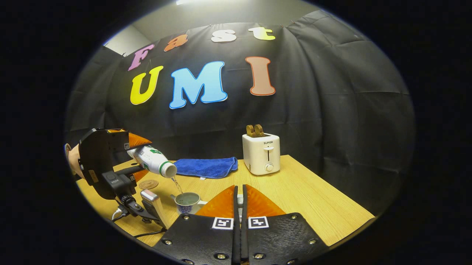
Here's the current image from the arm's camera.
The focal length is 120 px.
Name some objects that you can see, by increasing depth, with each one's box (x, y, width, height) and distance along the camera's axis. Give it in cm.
ceramic cup: [170, 192, 37, 23], 21.4 cm
white toaster: [242, 133, 38, 42], 42.3 cm
blue towel: [174, 157, 64, 22], 48.3 cm
colorful letter cutout: [169, 61, 59, 48], 60.5 cm
colorful letter cutout: [246, 56, 29, 40], 63.0 cm

